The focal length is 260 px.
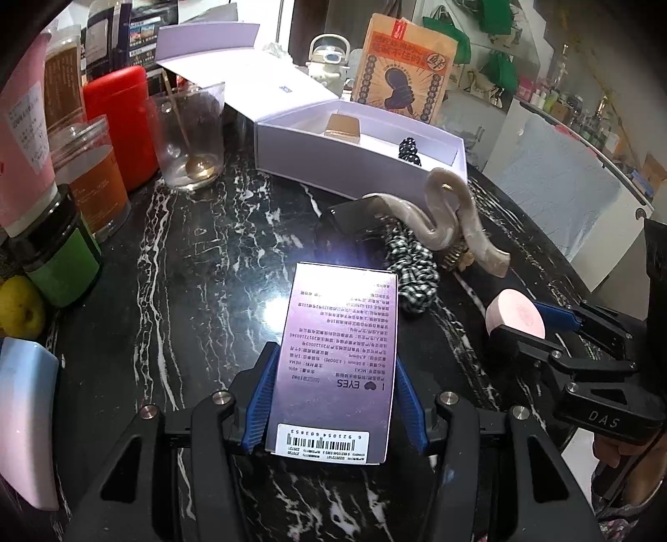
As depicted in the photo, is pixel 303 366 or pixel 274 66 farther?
pixel 274 66

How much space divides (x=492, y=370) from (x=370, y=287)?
0.116 metres

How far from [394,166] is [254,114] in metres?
0.166

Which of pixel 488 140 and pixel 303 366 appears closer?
pixel 303 366

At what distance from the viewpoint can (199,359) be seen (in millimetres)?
129

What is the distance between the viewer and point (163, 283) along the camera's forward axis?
15.7 centimetres

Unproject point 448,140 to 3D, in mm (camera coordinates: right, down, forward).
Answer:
(187, -228, 335)

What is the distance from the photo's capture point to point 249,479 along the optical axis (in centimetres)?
9.3

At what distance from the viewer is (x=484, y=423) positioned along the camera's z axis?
0.065 meters

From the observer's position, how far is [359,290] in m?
0.118

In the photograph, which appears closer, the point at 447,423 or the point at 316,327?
the point at 447,423

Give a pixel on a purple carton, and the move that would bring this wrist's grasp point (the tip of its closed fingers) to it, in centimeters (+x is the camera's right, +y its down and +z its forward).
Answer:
(340, 359), offset (0.4, -0.3, -2.7)

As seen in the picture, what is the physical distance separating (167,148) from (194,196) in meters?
0.061

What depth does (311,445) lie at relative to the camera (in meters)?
0.087

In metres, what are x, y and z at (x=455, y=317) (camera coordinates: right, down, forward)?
(0.092, 0.026, 0.174)

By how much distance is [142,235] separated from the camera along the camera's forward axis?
183 millimetres

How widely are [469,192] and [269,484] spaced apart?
21.2 cm

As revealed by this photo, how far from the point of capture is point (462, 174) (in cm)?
22.1
